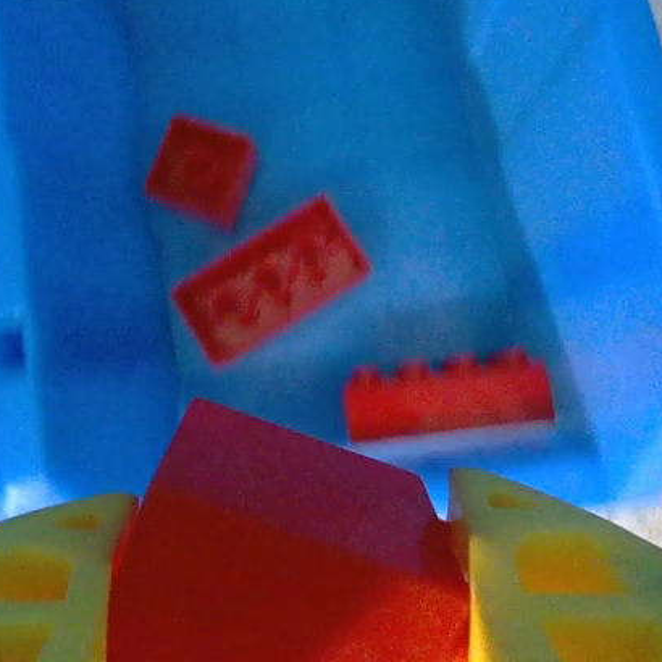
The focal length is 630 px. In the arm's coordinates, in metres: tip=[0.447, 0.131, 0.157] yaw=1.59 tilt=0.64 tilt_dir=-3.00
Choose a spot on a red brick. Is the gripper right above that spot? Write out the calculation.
Red brick: pixel (275, 565)
Spot straight below the gripper: (286, 515)
Offset right in the image ≈ 0.002 m
Offset up in the image ≈ 0.000 m
Image right, in the arm's axes = (cos(yaw), sin(yaw)) = (cos(1.59), sin(1.59)) = (-0.019, 1.000)
Image up, in the arm's axes = (-sin(yaw), cos(yaw)) = (-1.000, -0.019)
Move = offset right × image right + offset up × image up = 0.002 × (-0.019, 1.000) + 0.000 × (-1.000, -0.019) = (0.000, 0.002) m
New position = tip + move = (0.447, 0.131) + (0.000, 0.002) = (0.447, 0.133) m
Distance to move = √(0.000² + 0.002²) = 0.002 m
Lined up (within 0.02 m)? 0.002 < 0.02, so yes
